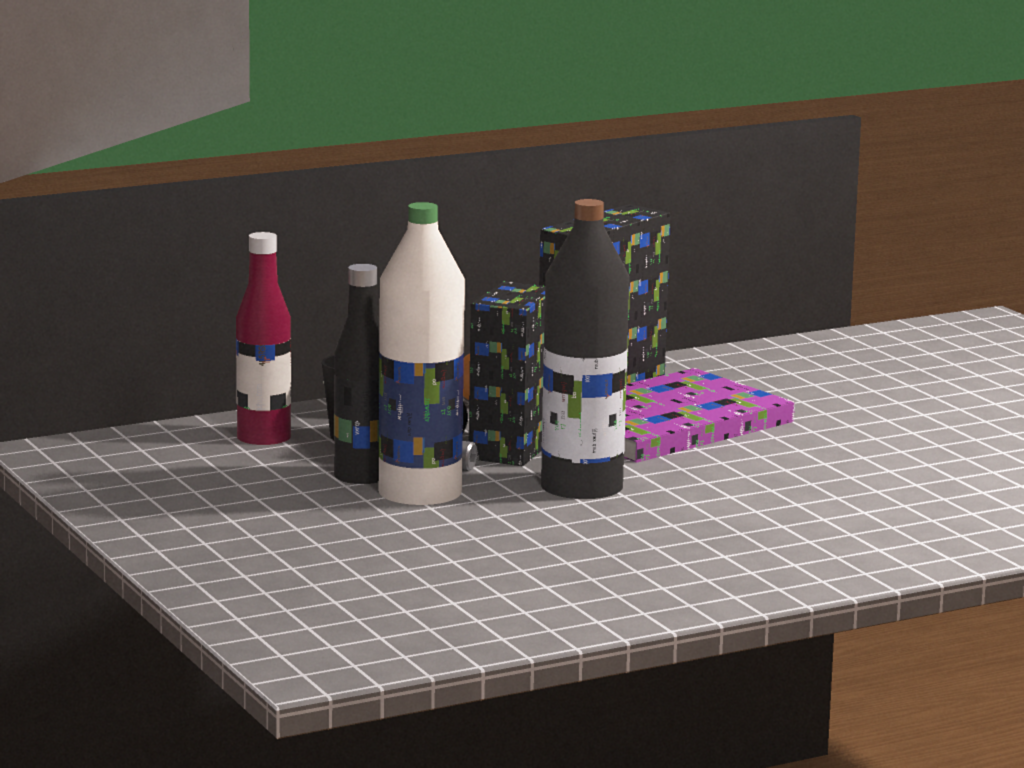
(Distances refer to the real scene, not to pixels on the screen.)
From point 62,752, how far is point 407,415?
0.99 meters

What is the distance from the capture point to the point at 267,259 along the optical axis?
3355 mm

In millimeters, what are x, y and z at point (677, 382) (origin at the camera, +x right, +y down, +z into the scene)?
(192, -2, 3571)

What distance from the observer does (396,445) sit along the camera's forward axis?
3.21 m

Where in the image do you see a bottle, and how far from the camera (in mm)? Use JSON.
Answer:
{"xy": [585, 362], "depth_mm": 3201}

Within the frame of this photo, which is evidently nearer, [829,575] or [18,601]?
[829,575]

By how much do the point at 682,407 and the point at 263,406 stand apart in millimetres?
476

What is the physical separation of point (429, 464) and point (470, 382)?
16.3 centimetres

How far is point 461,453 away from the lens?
10.631ft

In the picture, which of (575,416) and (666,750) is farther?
(666,750)

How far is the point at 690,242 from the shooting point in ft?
13.73

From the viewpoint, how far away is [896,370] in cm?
371.7

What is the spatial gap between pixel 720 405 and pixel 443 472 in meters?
0.42

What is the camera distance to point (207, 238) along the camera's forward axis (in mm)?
3842

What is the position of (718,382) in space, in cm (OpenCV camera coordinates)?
(24.0, -0.2, 357.4)

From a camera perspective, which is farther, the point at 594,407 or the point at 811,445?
the point at 811,445

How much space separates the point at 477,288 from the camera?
4.05 m

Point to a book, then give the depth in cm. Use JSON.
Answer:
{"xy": [695, 413], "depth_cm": 345.8}

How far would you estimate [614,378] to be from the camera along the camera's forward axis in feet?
10.56
